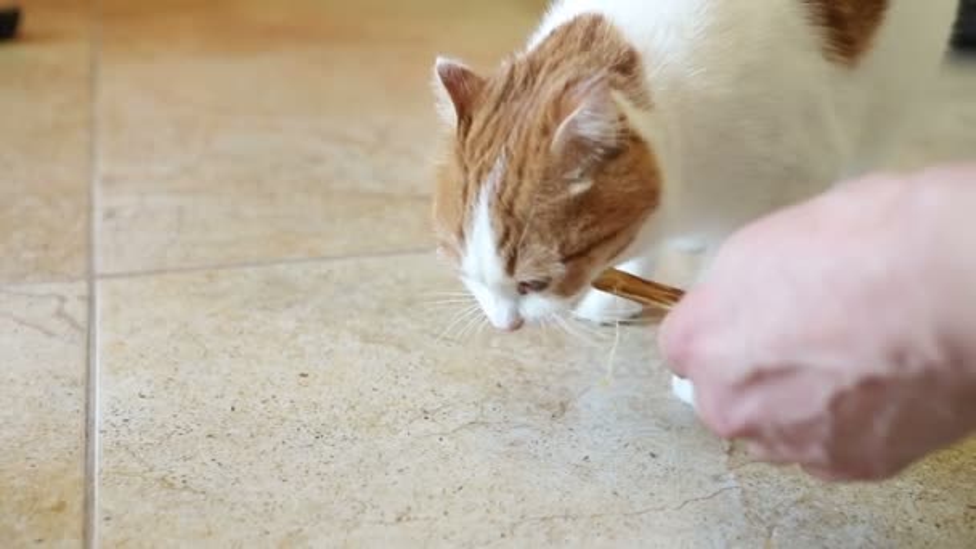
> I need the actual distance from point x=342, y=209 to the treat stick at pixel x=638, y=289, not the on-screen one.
19 centimeters.
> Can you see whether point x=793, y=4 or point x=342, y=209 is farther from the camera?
Point x=342, y=209.
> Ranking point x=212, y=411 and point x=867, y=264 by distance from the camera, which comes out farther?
Point x=212, y=411.
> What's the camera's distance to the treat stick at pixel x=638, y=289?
65 centimeters.
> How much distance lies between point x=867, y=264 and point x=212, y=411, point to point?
28 centimeters.
